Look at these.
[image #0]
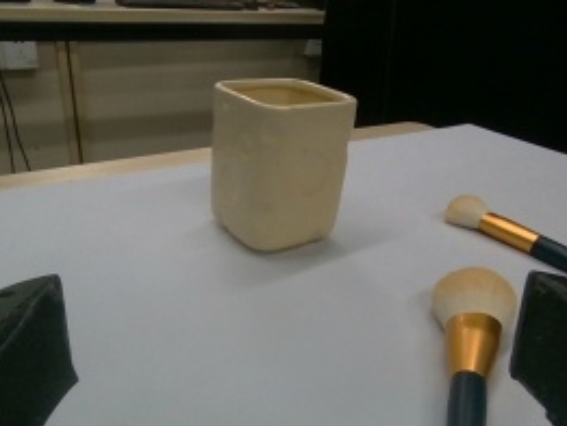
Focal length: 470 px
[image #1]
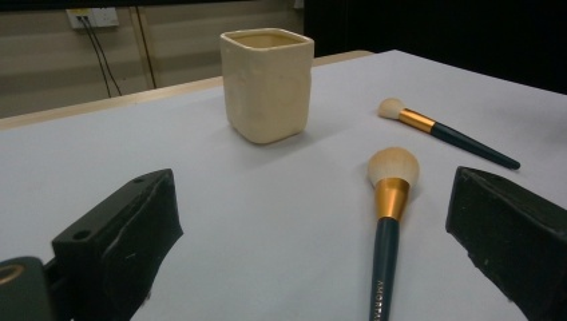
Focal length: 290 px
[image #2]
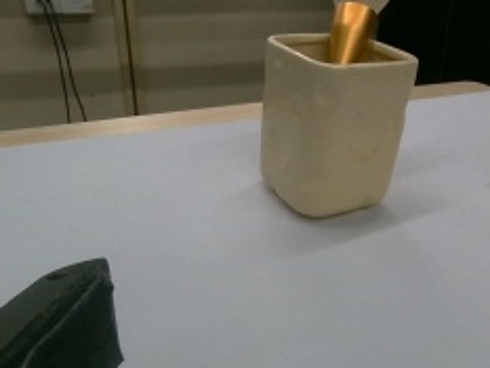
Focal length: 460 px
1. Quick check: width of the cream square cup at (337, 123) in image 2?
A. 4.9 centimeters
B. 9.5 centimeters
B
